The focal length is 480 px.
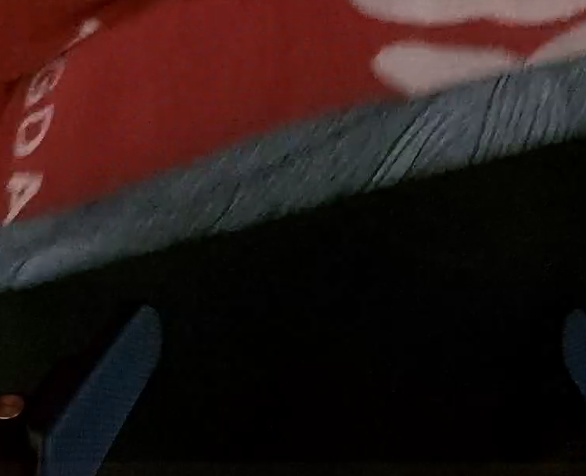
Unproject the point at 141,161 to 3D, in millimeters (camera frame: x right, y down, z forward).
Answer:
(-73, -34, 222)

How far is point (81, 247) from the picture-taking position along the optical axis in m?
0.18

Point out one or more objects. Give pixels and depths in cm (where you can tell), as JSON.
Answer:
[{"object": "grey patterned band", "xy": [433, 131]}, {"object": "black pants", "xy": [433, 296], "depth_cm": 14.9}]

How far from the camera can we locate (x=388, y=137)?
0.15m

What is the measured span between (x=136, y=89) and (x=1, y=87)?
0.13 metres

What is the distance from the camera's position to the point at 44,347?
0.19 m

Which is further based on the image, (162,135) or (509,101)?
(162,135)

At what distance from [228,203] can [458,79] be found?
0.359 ft

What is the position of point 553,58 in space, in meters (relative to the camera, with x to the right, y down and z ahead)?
(0.112, -0.076, 0.176)

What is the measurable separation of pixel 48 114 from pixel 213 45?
0.11m

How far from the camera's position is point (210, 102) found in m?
0.22

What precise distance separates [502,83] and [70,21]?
0.771 feet

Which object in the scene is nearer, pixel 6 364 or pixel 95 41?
pixel 6 364

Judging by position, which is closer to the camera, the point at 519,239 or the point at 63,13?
the point at 519,239

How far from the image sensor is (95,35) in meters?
0.25

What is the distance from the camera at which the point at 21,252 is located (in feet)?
0.62

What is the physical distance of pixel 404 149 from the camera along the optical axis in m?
0.15

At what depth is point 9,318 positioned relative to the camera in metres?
0.19
